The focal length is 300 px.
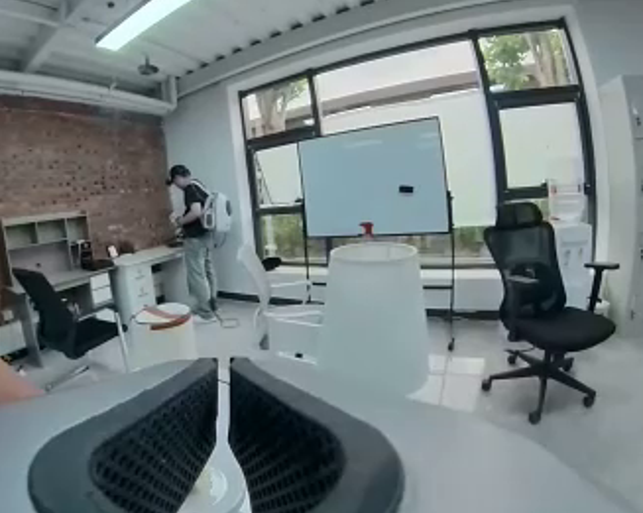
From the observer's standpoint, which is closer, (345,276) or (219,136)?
(345,276)

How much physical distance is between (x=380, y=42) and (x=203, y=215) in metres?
2.475

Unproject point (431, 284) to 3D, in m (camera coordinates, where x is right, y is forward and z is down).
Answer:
(0.979, 2.760, 0.249)

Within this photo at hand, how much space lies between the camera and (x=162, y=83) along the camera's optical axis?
3.003 m

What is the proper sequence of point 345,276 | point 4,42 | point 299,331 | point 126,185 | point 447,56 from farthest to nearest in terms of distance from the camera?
1. point 126,185
2. point 447,56
3. point 4,42
4. point 299,331
5. point 345,276

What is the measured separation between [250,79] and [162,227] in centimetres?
223.7

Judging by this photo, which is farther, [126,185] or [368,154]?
[126,185]

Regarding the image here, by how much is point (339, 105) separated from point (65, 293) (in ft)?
11.701

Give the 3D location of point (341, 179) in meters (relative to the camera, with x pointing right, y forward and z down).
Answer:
(0.186, 2.585, -0.653)

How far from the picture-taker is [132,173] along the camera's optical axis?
302.3 centimetres

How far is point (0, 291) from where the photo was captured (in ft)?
5.317

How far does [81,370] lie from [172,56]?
328.4 cm

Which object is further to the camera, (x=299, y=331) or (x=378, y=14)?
(x=378, y=14)

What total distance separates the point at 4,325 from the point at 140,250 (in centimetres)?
177.8

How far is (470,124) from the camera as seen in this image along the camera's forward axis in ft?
9.085

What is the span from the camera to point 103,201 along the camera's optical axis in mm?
2649

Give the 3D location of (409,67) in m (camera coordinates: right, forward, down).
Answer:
(1.017, 2.805, -1.864)

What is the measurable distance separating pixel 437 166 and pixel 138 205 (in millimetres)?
3267

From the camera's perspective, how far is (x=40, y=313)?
1378mm

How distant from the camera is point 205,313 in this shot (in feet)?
10.248

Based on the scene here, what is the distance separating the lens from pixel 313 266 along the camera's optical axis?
3.477 m

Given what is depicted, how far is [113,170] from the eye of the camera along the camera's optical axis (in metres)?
2.740

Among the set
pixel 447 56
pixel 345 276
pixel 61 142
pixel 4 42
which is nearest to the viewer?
pixel 345 276
